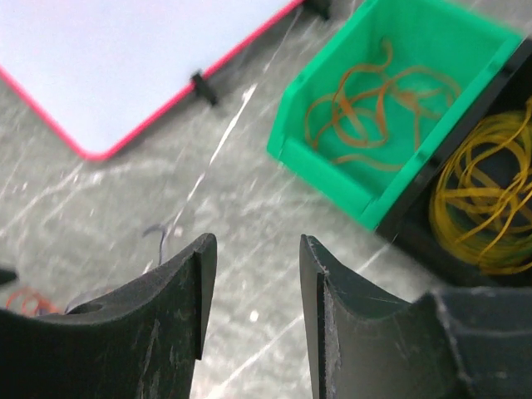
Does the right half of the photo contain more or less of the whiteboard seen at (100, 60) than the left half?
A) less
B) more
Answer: A
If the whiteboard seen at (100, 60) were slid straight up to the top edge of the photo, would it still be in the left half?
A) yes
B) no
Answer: A
